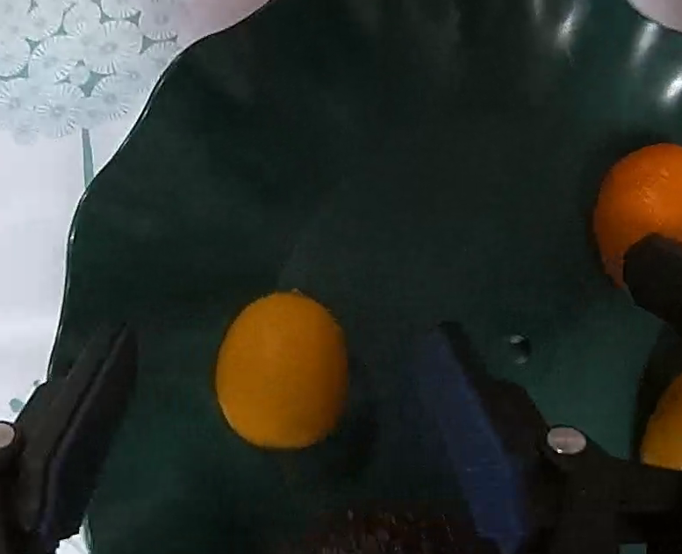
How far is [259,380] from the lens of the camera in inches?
4.58

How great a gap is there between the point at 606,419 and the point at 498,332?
0.05m

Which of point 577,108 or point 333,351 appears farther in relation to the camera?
point 577,108

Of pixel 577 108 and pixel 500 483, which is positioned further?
pixel 577 108

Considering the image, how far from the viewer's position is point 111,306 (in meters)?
0.12

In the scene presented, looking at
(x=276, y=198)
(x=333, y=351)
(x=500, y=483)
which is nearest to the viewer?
(x=500, y=483)

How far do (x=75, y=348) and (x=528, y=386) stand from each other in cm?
12.2

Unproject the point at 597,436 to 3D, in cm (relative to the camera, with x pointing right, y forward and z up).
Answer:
(7.9, 14.8, -5.1)

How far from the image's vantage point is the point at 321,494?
13.8 centimetres

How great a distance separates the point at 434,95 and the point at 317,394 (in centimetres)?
9.2

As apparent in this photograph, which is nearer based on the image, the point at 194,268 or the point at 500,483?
the point at 500,483

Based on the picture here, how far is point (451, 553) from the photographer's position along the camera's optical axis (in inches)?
3.91

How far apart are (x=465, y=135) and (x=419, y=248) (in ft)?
0.12

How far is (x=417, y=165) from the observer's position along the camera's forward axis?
0.496ft

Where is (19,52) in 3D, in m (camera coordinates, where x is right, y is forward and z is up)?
(-0.111, 0.151, 0.076)

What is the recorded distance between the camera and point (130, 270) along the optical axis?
0.417ft

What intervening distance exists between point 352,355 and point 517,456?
69 mm

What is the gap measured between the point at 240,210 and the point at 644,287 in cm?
10.6

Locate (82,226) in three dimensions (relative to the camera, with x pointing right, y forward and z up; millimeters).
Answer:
(-62, 120, 11)

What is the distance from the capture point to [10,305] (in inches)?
5.61

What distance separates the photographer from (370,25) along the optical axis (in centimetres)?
14.3

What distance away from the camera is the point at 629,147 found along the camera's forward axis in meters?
0.16

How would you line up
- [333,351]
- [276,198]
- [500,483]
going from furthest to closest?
[276,198]
[333,351]
[500,483]
